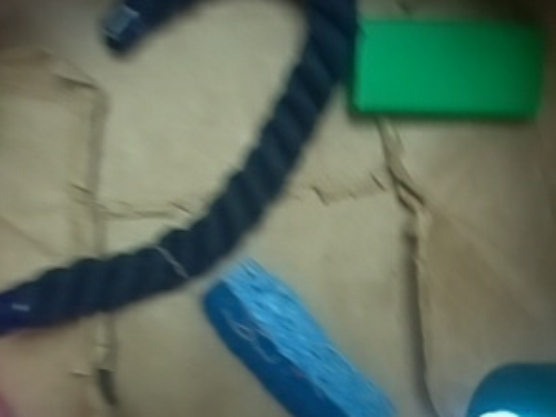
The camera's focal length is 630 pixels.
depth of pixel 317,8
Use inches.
Along the camera's viewing axis, pixel 317,8 is 7.7 in out.

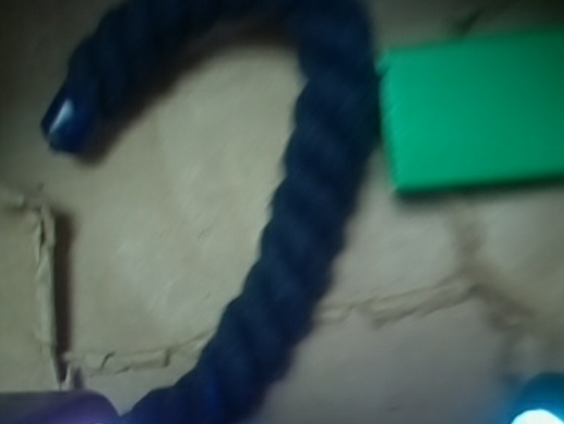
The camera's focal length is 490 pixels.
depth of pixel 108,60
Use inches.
Along the camera's viewing axis, pixel 108,60 is 4.5 in out.

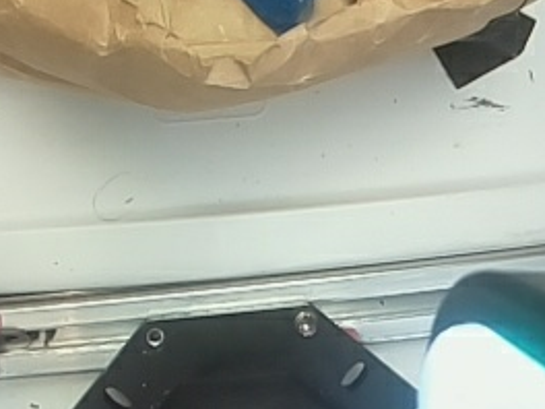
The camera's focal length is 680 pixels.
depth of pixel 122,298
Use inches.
Along the camera's viewing axis, pixel 122,298 is 11.3 in out.

